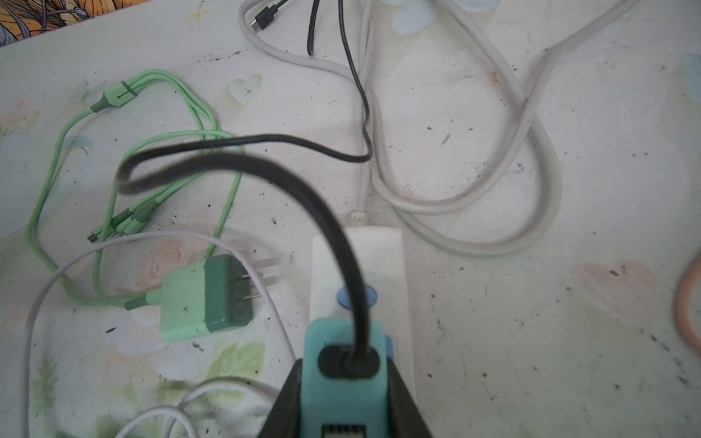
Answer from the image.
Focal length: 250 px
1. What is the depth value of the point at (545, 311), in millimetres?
132 mm
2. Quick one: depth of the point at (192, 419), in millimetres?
149 mm
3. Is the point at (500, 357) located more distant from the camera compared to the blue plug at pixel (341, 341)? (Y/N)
Y
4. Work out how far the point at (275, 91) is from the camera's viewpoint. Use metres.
0.217 m
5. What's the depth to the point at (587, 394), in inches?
4.7 in
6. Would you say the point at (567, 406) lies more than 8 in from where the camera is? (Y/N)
N
